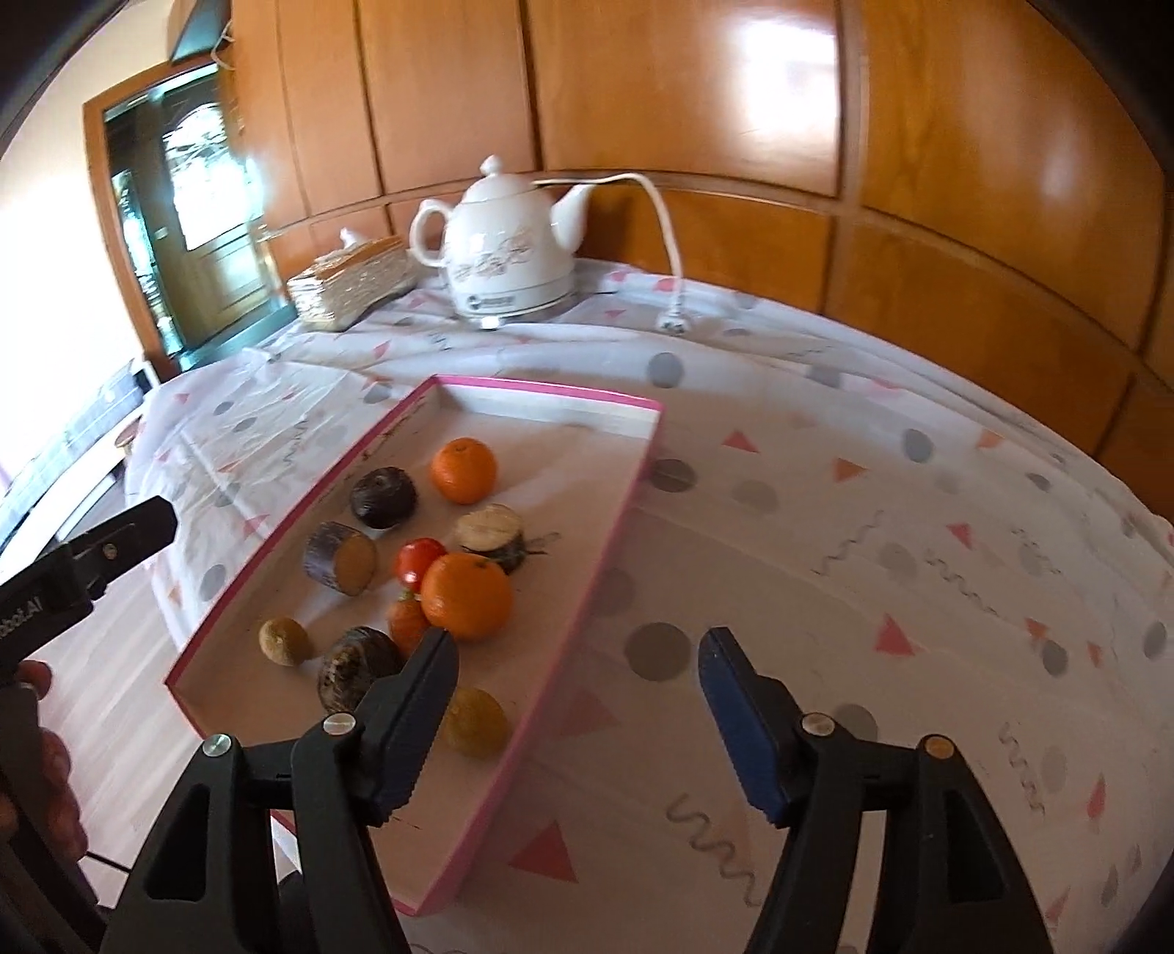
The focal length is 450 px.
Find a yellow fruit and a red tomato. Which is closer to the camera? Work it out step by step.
Yellow fruit: pixel (475, 723), depth: about 15.9 cm
Red tomato: pixel (420, 560), depth: about 21.7 cm
Compare the depths: 15.9 < 21.7
Closer: yellow fruit
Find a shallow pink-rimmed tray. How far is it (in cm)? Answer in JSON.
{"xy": [544, 401], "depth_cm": 32.0}
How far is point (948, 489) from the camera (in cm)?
26.7
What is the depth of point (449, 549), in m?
0.251
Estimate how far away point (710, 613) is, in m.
0.216
